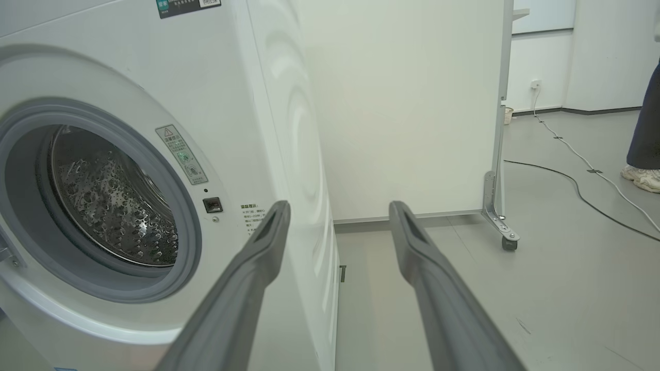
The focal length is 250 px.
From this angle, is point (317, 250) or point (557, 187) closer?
point (317, 250)

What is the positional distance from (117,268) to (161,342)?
17.2cm

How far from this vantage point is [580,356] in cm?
51.6

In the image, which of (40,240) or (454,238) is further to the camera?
(454,238)

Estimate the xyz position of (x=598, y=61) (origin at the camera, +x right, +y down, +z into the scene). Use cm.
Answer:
(262.2, -134.9, 223.1)

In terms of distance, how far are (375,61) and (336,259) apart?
65.3 cm

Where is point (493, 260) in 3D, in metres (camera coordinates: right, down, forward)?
(0.565, 0.192, 0.834)

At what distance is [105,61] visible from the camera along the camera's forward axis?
0.267 meters

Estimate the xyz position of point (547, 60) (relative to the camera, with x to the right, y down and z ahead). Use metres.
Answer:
(2.398, -1.535, 2.588)

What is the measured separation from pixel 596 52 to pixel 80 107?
3727 mm

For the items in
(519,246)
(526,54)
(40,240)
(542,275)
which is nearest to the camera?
(40,240)

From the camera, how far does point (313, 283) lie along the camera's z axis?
442 millimetres

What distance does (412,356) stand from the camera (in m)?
0.593

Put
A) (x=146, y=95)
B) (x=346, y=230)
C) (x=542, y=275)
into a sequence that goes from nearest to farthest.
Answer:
(x=146, y=95) < (x=542, y=275) < (x=346, y=230)

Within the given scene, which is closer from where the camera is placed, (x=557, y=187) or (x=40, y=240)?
(x=40, y=240)

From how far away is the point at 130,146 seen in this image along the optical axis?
0.313 metres

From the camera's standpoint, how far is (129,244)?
25.22 inches

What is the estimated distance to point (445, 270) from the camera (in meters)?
0.077

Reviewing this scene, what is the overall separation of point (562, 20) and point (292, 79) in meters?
3.564

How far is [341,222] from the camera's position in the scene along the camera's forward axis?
1.072m

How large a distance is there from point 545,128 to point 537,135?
0.307 m

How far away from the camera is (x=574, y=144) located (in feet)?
5.704

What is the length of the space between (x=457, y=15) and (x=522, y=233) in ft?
2.566
